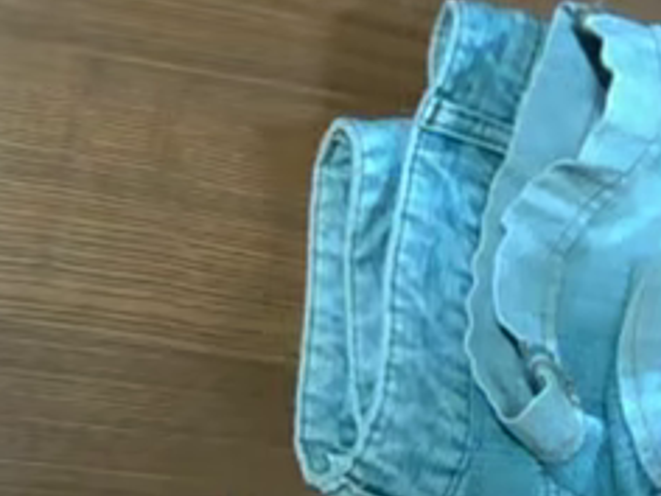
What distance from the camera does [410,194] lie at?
13.13 inches

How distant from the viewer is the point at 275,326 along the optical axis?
34.3 cm

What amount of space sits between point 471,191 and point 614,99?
60 millimetres

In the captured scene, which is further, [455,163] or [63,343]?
[455,163]

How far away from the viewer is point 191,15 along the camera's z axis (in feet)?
1.153

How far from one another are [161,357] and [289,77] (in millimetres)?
122

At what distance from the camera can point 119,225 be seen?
32.9 centimetres

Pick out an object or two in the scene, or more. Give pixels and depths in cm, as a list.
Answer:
- waistband (365, 334): 32.5 cm

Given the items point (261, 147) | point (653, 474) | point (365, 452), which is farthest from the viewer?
point (261, 147)

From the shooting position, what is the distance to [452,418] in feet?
1.019

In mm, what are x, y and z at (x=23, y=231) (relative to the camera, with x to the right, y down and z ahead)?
(-110, -6, 317)

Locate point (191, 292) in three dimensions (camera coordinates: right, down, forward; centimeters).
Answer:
(-5.2, 1.6, 33.4)

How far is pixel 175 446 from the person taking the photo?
1.061ft

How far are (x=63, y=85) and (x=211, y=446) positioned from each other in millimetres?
143

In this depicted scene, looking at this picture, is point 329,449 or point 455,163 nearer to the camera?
point 329,449

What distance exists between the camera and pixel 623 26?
33.2 cm

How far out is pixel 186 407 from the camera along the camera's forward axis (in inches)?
12.87

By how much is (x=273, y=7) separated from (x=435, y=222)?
0.364 ft
